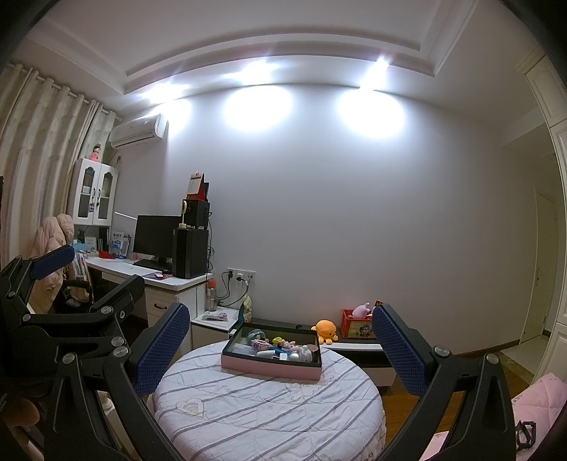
The orange plush at x=325, y=331 from the monitor at x=155, y=236, distance? In centimetres, please. Just the number.

157

I'm trying to tell which is farther from the camera, the surface at x=150, y=222 or the orange plush at x=325, y=331.

surface at x=150, y=222

How far does the camera sit from the surface at x=448, y=203? In centimetres, please. Just the number.

150

